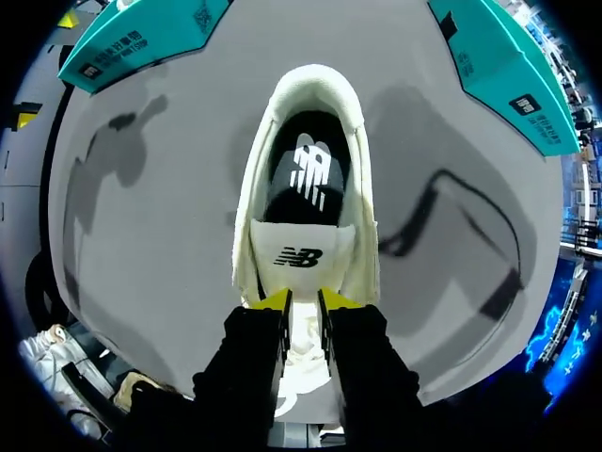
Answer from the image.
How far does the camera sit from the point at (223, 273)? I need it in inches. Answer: 8.0 in
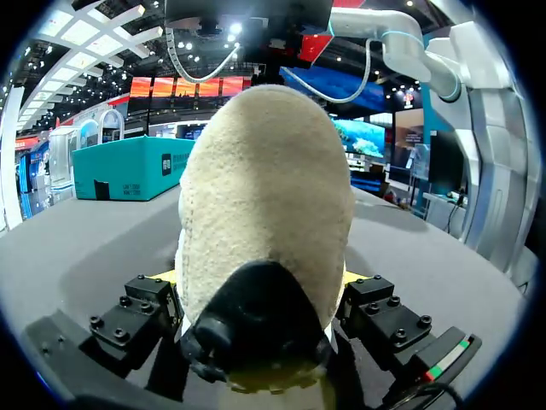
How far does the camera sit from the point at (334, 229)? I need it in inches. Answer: 2.5 in
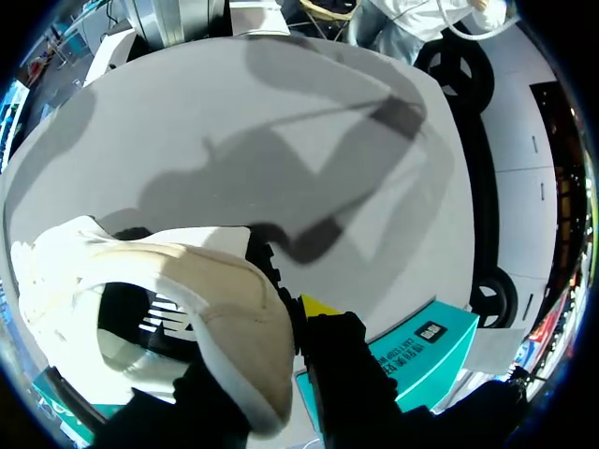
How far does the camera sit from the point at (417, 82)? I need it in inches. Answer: 14.2 in
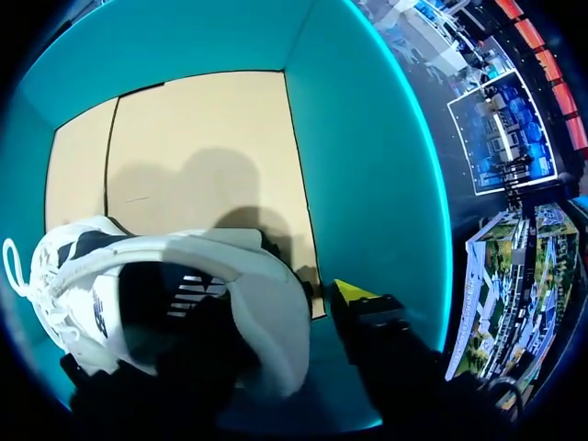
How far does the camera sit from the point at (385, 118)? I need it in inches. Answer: 3.1 in
